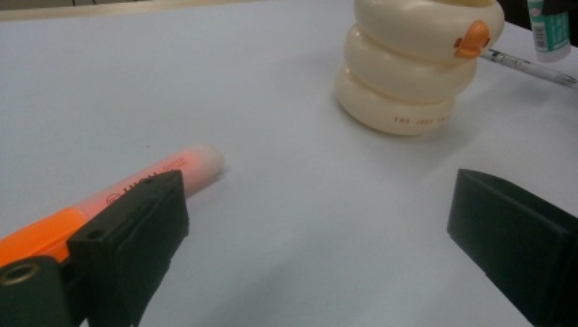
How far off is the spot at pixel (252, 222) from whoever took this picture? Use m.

0.168 m

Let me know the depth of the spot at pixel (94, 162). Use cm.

18.4 cm

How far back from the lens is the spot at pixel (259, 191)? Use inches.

7.2 in

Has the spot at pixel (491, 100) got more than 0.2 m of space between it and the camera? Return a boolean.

true

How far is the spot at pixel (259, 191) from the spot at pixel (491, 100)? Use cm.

27.1 cm

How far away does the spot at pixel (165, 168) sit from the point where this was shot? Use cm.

17.0 cm

